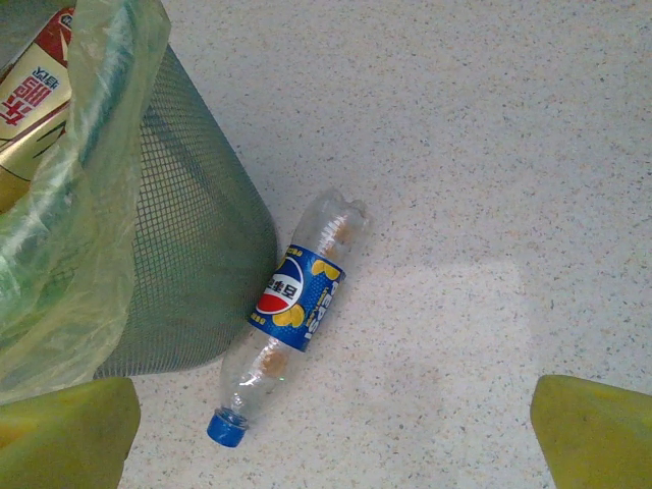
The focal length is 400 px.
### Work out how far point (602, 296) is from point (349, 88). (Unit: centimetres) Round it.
33 centimetres

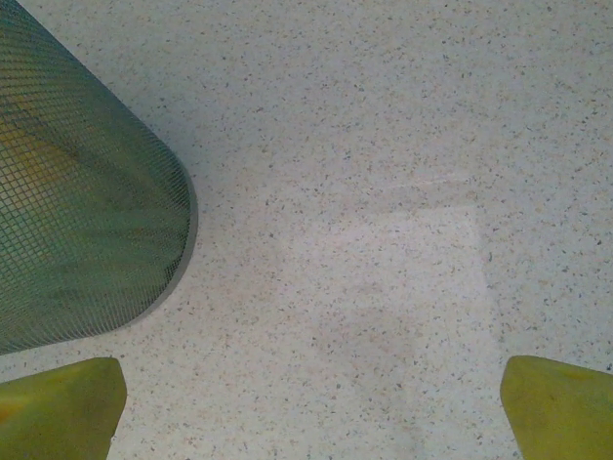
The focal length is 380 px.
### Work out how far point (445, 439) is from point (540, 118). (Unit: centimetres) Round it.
28 centimetres

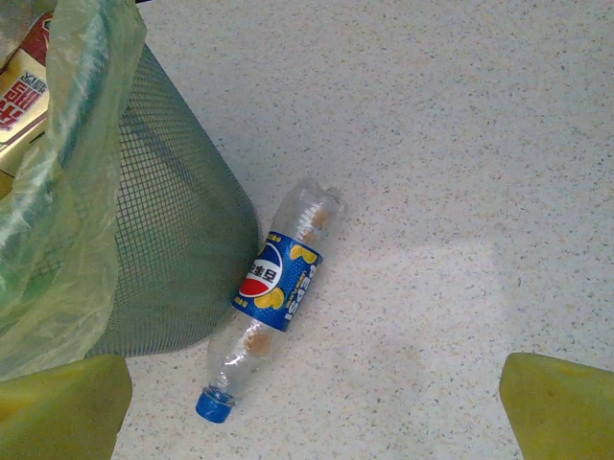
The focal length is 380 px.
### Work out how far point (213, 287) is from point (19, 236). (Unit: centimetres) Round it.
18 centimetres

